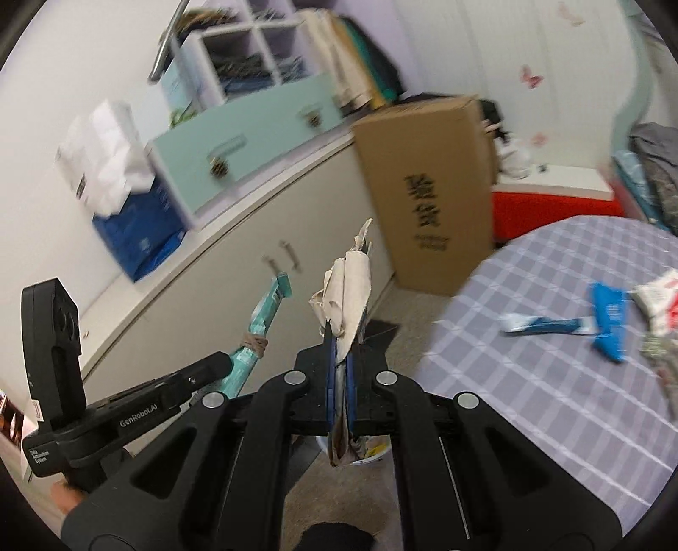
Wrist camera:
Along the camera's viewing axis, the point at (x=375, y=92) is 93.4cm out.
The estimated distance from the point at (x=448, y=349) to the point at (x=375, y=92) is 106.8cm.
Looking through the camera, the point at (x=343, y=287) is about 12.6cm away.
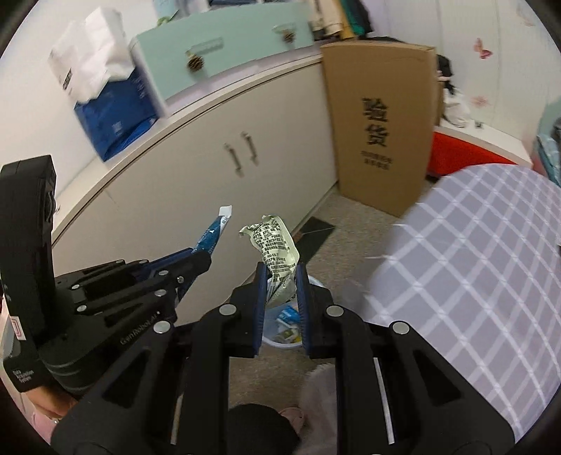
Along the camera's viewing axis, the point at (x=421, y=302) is 13.5cm out.
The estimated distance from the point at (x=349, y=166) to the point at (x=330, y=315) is 105.4cm.
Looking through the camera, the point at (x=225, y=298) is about 85.2cm away.
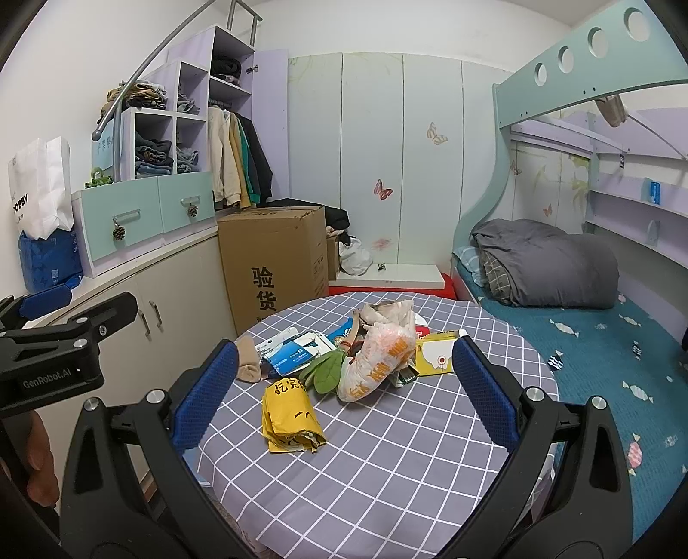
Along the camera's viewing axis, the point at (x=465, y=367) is 9.4cm out.
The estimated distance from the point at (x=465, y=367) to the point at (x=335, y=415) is 26.5cm.
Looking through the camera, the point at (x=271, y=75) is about 140.2cm away.
